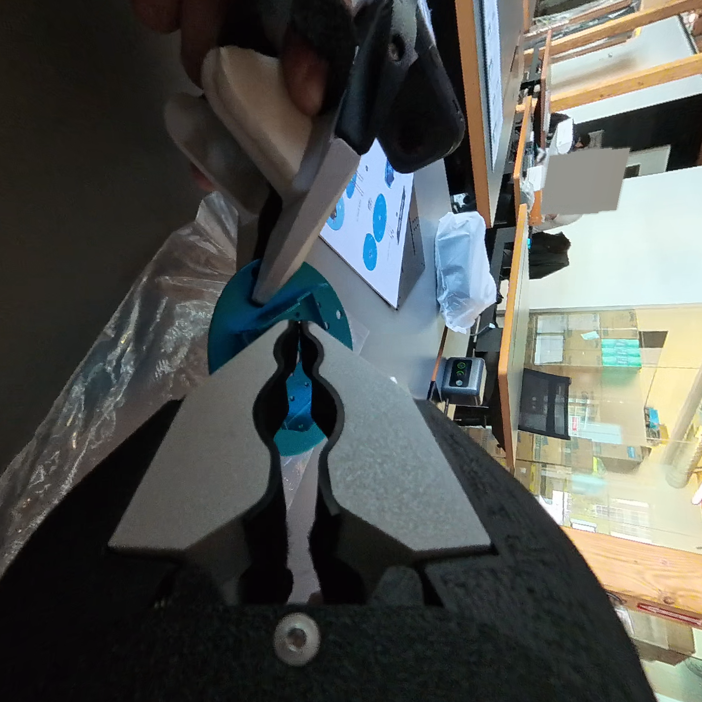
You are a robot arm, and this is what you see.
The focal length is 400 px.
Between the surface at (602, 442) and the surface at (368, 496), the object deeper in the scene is the surface at (602, 442).
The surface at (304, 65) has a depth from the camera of 0.13 m.
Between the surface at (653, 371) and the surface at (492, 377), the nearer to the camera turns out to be the surface at (492, 377).
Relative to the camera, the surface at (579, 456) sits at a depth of 4.31 m.
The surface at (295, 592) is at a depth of 0.29 m.
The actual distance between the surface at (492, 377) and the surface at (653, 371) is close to 3.86 m.
